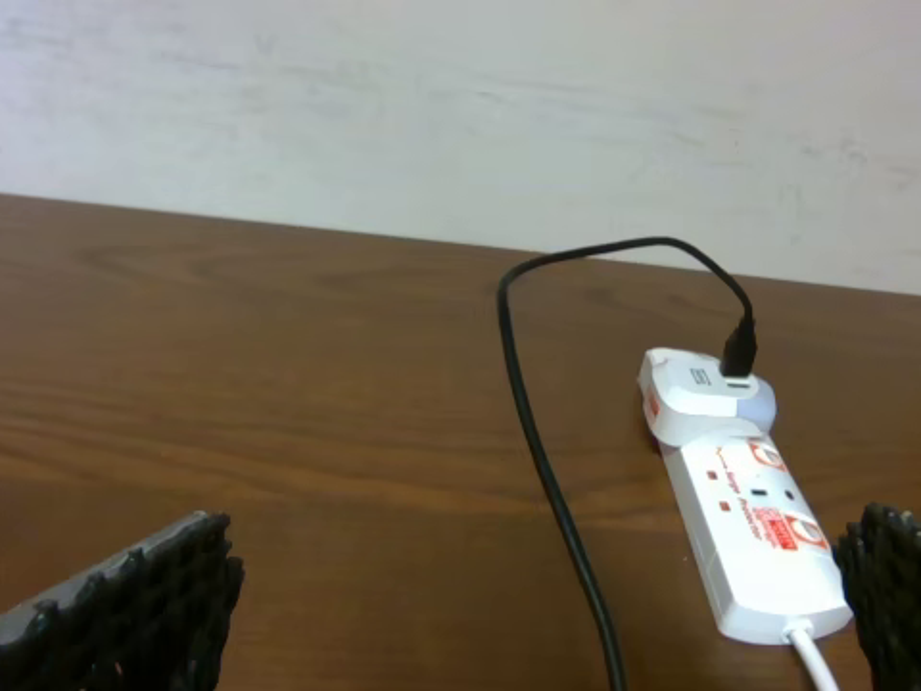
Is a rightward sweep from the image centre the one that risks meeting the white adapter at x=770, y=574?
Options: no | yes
yes
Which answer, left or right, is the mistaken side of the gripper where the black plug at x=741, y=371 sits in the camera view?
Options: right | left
left
